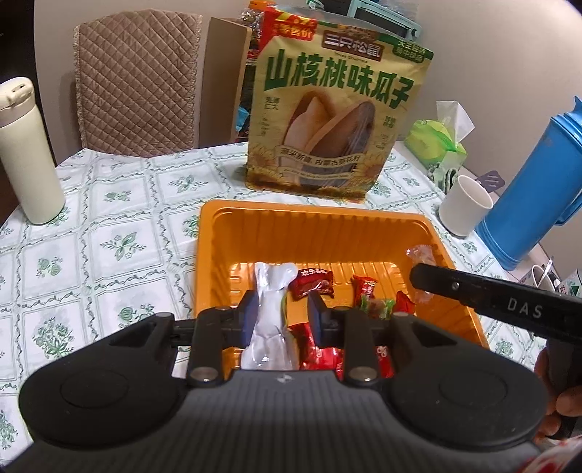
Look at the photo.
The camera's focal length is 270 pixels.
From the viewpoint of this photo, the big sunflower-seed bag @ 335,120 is 29.5 centimeters away.
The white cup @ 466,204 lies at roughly 37.5 centimeters from the camera.
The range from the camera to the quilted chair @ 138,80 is 70.8 centimeters.
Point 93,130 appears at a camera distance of 71.9 centimeters.
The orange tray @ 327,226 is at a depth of 28.9 centimeters.
